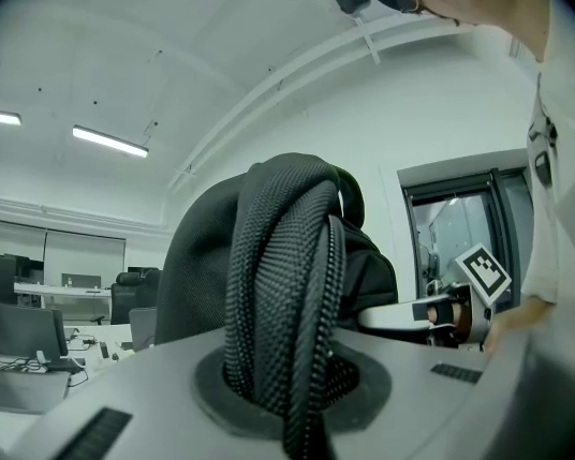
Q: How far is pixel (x=378, y=166) from me, looking through this camera in centimeters?
A: 99.6
Q: Depth estimate for pixel (x=430, y=221), please. (in centimeters)
A: 92.4
Q: How far back from the lens is pixel (x=175, y=177) in centimeters?
A: 239.5
